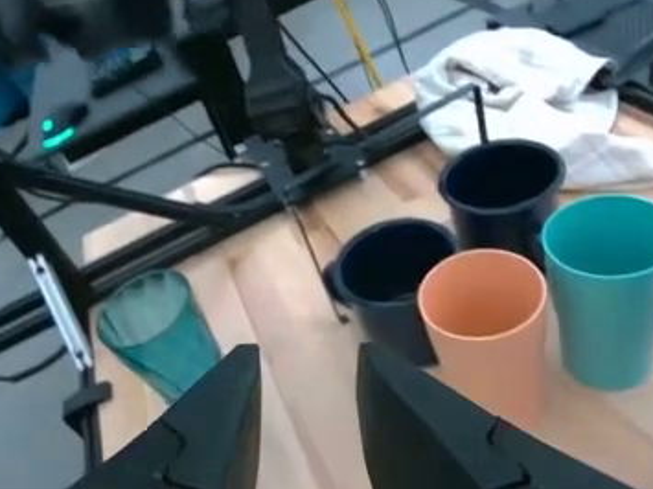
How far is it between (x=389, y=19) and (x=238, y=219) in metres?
2.850

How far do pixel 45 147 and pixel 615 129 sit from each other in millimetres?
914

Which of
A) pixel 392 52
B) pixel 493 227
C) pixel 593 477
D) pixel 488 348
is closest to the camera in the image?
pixel 593 477

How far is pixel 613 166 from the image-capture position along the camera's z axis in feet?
2.124

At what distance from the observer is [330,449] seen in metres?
0.528

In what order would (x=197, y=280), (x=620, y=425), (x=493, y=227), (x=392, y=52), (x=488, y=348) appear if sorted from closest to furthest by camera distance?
(x=488, y=348)
(x=620, y=425)
(x=493, y=227)
(x=197, y=280)
(x=392, y=52)

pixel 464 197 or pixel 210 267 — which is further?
pixel 210 267

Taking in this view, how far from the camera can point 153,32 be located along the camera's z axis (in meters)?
0.347

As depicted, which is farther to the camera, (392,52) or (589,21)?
(392,52)

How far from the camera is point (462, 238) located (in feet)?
1.815

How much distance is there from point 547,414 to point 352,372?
187 mm

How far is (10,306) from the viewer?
80.5 cm

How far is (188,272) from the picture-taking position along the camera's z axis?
779 mm

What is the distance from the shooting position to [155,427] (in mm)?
70

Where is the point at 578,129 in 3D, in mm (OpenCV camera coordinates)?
(266, -122, 675)

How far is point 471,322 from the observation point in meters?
0.441

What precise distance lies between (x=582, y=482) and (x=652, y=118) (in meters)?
0.776

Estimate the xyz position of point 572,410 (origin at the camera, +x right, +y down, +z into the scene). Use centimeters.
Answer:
(17.9, 12.3, 45.4)

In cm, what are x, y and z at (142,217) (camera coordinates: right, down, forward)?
(-28.6, -4.1, 90.2)

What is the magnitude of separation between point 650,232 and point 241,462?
40.6 cm

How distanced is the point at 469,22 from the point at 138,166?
5.822 ft

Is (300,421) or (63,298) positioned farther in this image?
(63,298)

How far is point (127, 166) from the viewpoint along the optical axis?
2.780 m
